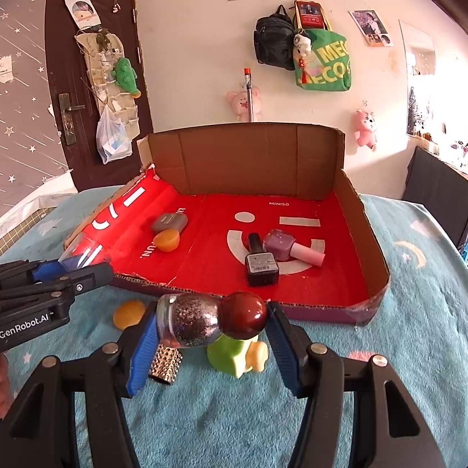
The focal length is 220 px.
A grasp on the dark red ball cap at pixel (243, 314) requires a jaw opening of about 2.5 cm.
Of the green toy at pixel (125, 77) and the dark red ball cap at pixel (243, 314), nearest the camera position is the dark red ball cap.
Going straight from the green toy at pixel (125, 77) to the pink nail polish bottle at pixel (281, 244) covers 123.4 cm.
